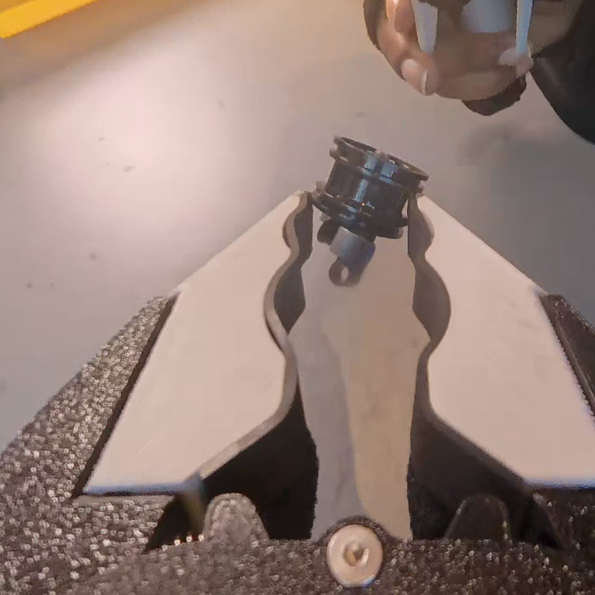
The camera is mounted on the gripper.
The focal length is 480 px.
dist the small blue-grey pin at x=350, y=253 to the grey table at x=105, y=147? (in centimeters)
Just about 19.0 cm.
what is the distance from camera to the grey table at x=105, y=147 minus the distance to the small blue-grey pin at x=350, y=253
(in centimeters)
Approximately 13.4 cm.
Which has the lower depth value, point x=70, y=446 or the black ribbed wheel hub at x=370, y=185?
Should be point x=70, y=446.
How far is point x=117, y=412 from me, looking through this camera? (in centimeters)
I'd say 7.9 cm.
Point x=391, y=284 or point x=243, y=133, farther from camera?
That's point x=243, y=133.
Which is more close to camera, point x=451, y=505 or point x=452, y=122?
Point x=451, y=505 is closer.
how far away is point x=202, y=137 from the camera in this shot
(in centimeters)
Somewhere near 27.5 cm.
